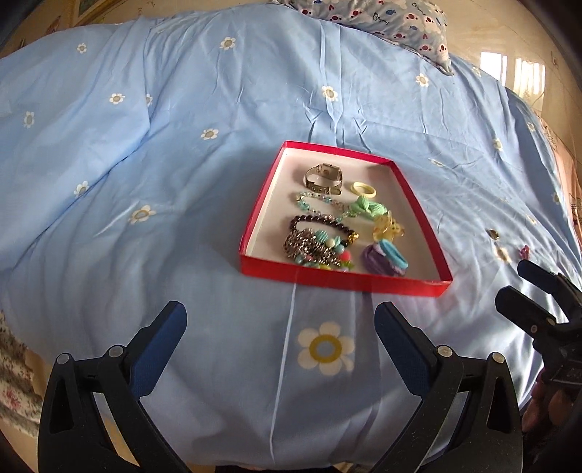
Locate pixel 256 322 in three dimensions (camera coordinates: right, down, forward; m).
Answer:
(-0.020, 0.070, 0.180)

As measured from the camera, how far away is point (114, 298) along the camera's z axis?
0.197 m

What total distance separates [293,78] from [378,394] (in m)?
0.629

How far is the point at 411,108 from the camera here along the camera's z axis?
475 mm

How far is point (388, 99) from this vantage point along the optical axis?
479 millimetres

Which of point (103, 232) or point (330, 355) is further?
point (103, 232)

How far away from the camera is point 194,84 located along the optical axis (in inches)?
19.65

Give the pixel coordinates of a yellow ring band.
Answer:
(363,189)

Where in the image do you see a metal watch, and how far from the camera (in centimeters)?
[323, 177], 34.7 centimeters

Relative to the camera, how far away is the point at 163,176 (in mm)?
386

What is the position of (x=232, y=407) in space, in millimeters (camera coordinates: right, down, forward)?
(-36, 128, 133)

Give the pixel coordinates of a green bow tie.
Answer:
[367,208]

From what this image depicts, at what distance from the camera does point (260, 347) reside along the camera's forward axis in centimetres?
16.6

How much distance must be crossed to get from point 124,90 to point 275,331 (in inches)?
30.08

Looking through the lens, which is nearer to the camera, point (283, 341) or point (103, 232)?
point (283, 341)

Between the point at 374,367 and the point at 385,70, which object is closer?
the point at 374,367

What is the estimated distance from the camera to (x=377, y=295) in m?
0.191

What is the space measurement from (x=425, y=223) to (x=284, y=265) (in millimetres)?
194

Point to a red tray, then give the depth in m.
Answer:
[251,218], 0.221 m

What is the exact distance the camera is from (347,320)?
0.576ft

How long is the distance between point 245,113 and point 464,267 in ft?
1.863

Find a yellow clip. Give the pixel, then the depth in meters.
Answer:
[387, 227], 0.230 meters
